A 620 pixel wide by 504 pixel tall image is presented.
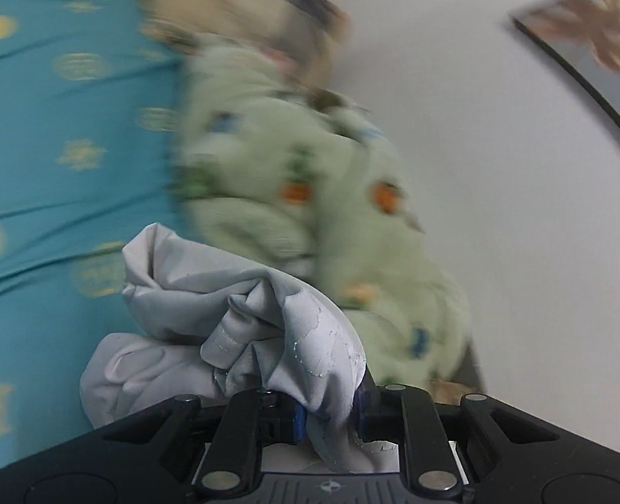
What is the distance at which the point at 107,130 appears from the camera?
0.538 m

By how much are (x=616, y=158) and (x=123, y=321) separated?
0.981m

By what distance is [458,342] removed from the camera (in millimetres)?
673

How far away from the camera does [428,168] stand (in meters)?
0.878

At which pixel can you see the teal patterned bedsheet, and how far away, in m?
(40, 147), 0.397 m

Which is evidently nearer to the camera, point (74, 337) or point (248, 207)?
point (74, 337)

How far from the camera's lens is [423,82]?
98.6cm

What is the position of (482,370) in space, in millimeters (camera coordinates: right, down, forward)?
(340, 229, 645)

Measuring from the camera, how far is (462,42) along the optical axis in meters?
0.950

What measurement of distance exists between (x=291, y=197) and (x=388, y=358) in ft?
0.915

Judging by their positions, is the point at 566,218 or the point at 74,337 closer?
the point at 74,337

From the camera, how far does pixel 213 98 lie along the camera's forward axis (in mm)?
621

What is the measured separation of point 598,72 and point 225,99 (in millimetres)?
894

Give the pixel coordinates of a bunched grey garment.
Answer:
(239, 326)

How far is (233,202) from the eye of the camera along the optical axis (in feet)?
1.783

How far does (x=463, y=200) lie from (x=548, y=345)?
379mm

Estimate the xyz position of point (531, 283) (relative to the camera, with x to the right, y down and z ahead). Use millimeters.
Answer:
(443, 56, 645)

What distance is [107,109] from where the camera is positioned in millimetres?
553

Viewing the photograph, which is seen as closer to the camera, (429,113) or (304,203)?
(304,203)
